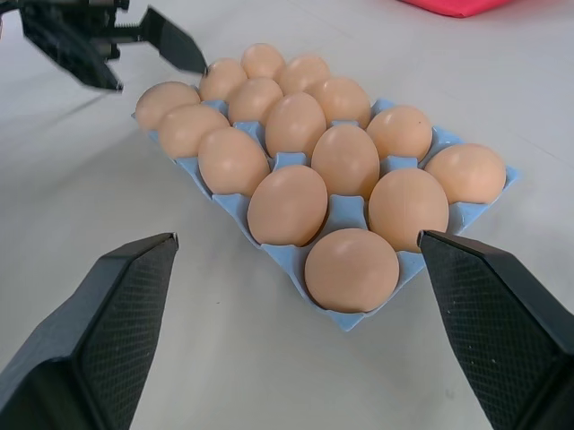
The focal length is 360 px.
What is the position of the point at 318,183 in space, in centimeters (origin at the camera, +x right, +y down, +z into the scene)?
(1.8, -1.6, 17.7)

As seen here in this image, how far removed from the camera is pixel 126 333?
0.221ft

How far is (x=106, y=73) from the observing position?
0.674 ft

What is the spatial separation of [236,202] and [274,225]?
33 millimetres

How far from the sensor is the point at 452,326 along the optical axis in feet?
0.277

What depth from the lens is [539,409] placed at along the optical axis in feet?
0.193

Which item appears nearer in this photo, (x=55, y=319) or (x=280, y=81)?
(x=55, y=319)

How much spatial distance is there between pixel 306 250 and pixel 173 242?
0.262 ft

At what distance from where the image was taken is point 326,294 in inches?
5.78

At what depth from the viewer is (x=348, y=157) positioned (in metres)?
0.185

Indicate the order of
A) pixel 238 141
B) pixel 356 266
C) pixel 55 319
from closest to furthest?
pixel 55 319 < pixel 356 266 < pixel 238 141

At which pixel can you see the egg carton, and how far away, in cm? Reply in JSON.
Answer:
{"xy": [345, 212], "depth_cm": 17.7}

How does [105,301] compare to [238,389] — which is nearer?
[105,301]

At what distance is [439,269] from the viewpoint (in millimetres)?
93

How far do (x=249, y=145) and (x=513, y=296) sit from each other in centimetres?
15.9

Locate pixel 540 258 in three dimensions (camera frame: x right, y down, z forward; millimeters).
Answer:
(127, 22, 172)

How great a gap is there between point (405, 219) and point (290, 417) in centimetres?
9.9

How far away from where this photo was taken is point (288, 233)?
166mm
